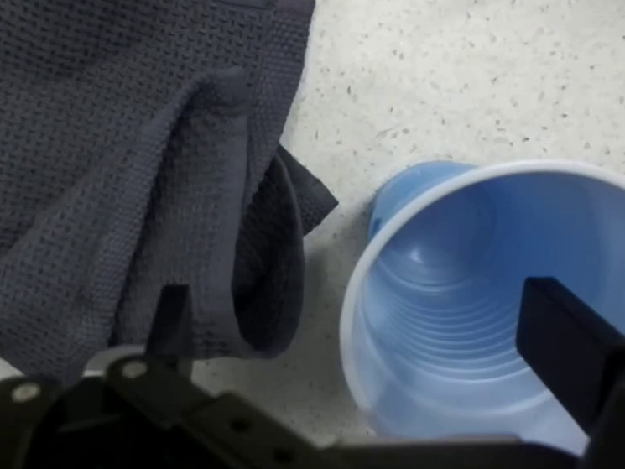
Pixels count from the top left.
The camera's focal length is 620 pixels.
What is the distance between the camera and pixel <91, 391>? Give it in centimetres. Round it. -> Depth: 11 cm.
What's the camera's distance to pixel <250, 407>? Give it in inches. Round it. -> It's roughly 4 in from the lens.
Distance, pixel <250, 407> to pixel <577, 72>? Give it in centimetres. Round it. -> I'd say 22 cm.
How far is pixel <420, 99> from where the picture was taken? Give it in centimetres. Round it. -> The camera is 26 cm from pixel <420, 99>.
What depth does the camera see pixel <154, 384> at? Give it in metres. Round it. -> It's about 0.11 m away.
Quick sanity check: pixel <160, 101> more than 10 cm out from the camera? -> yes
